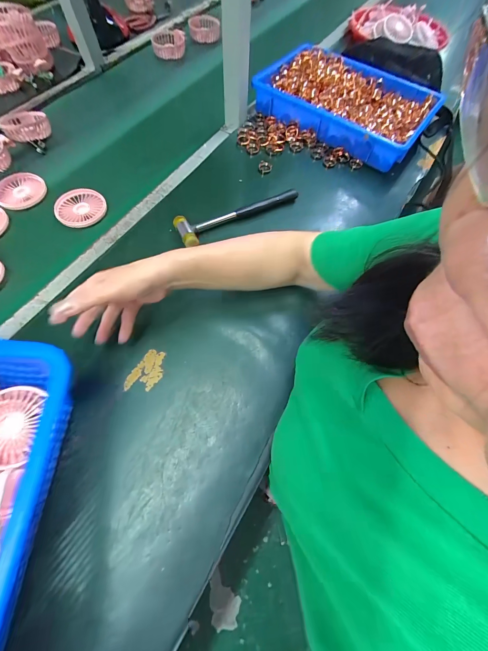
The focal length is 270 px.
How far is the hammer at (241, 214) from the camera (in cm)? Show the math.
Opposite edges: (172, 224), (298, 195)
Real size across the line of sight ≈ 24.0 cm
Size in the image = √((298 − 172)² + (224 − 195)²) = 129 px
Depth = focal length × real size / size in the image = 270 × 24.0 / 129 = 50.2 cm
